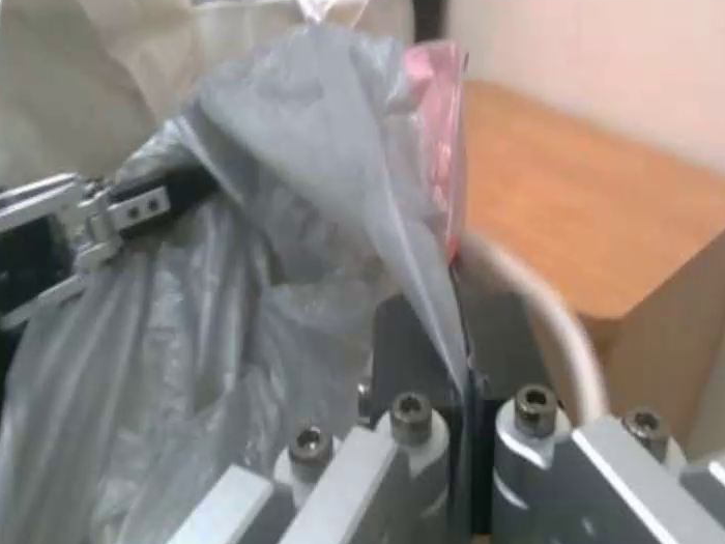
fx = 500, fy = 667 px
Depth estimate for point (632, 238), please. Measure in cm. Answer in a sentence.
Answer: From where the picture was taken, point (632, 238) is about 40.4 cm away.
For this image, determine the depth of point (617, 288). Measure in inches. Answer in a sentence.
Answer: The depth of point (617, 288) is 13.8 in.
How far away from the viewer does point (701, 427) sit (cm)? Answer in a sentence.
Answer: Point (701, 427) sits 59.9 cm from the camera.
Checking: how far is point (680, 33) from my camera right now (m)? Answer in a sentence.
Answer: In this image, the depth of point (680, 33) is roughly 0.527 m.
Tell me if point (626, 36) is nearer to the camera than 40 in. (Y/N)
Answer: Y
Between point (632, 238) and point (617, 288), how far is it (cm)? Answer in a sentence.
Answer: The real-world distance between point (617, 288) and point (632, 238) is approximately 7.5 cm.
